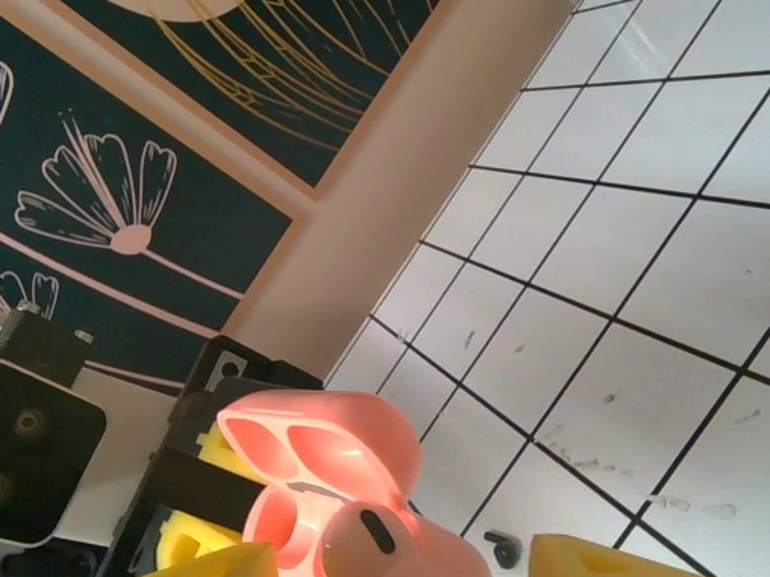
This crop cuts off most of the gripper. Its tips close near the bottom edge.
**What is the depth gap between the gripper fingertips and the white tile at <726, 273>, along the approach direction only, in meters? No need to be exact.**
Around 0.28 meters

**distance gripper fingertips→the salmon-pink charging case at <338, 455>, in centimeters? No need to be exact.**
Around 3 centimeters

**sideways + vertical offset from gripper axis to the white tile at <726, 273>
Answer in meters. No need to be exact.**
Right: 0.20 meters, down: 0.05 meters

